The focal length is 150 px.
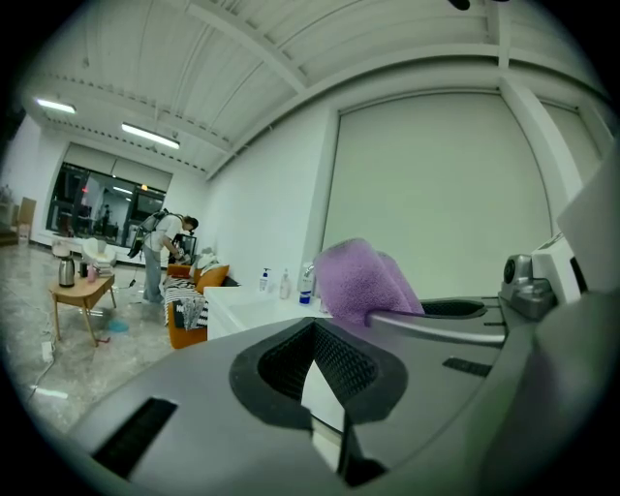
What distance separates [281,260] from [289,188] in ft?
1.982

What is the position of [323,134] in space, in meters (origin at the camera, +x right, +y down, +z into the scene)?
(0.094, -0.951, 1.065)

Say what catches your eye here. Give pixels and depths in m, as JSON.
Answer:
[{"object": "cloth", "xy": [363, 281], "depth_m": 0.107}]

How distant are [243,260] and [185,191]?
349.4 cm

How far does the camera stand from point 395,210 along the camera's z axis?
0.810 m

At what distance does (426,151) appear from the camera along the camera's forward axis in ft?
2.342

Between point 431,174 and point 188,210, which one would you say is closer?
point 431,174

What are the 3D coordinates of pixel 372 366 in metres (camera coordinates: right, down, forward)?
(0.026, 0.052, 0.049)

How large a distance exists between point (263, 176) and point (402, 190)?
1.405m

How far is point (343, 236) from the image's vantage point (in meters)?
0.999

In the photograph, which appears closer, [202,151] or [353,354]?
[353,354]

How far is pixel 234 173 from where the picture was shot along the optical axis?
7.254ft

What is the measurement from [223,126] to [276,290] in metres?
2.733

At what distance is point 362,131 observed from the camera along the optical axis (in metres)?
1.030

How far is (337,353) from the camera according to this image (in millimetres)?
72

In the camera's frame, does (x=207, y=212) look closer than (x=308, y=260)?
No

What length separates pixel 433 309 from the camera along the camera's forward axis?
0.104 m

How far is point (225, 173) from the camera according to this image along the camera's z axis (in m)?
2.642
